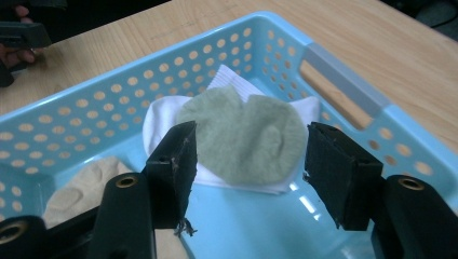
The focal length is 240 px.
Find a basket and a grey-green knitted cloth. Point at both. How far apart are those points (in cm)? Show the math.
Basket: pixel (78, 126), depth ≈ 21.0 cm
Grey-green knitted cloth: pixel (252, 141), depth ≈ 20.6 cm
Offset in the image plane ≈ 15.7 cm
Depth offset = 21.0 - 20.6 = 0.4 cm
Straight-line distance = √(offset in the image plane² + depth offset²) = √(15.7² + 0.4²) = 15.7 cm
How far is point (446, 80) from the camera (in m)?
0.276
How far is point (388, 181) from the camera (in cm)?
6.8
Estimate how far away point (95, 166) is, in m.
0.221
